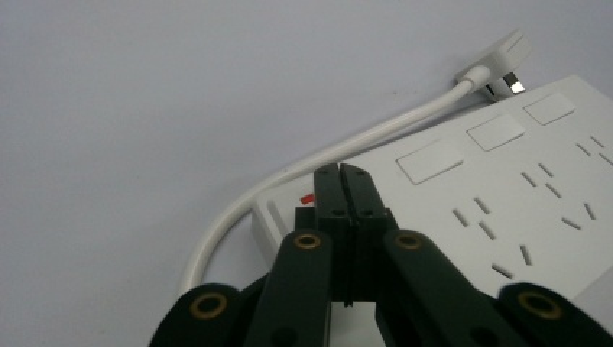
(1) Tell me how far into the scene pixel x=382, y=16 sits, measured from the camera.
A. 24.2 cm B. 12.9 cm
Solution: A
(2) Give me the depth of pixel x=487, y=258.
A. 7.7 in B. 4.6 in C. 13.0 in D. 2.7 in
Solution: B
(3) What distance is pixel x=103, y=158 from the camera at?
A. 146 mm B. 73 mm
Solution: A
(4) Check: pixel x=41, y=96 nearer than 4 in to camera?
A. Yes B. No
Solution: B
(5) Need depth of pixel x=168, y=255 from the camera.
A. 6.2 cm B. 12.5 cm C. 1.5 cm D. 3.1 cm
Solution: B
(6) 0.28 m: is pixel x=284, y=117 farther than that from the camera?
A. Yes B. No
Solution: B
